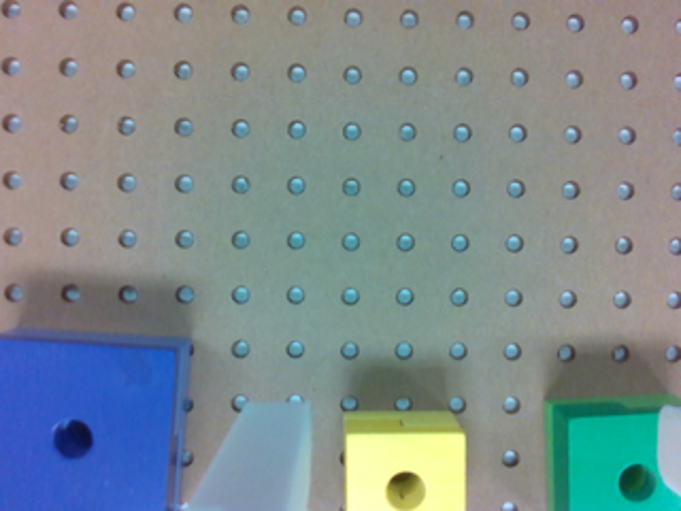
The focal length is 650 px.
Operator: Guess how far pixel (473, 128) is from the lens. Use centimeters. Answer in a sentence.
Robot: From where the picture was taken, pixel (473, 128) is about 30.1 centimetres away.
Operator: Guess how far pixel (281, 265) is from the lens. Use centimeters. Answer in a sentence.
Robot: From where the picture was taken, pixel (281, 265) is about 30.1 centimetres away.
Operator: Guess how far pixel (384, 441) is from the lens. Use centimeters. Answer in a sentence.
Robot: From where the picture was taken, pixel (384, 441) is about 27.6 centimetres away.
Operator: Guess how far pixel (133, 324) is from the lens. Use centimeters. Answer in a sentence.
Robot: From where the picture was taken, pixel (133, 324) is about 30.0 centimetres away.
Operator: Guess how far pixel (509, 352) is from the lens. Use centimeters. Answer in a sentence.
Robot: From where the picture was taken, pixel (509, 352) is about 30.8 centimetres away.
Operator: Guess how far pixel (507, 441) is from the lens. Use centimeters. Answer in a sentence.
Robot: From where the picture was taken, pixel (507, 441) is about 30.9 centimetres away.
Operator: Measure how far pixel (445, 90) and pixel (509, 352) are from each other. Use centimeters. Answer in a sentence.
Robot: distance from pixel (445, 90) to pixel (509, 352) is roughly 12.5 centimetres
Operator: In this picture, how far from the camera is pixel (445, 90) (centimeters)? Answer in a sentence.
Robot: Seen from the camera, pixel (445, 90) lies at a depth of 30.0 centimetres.
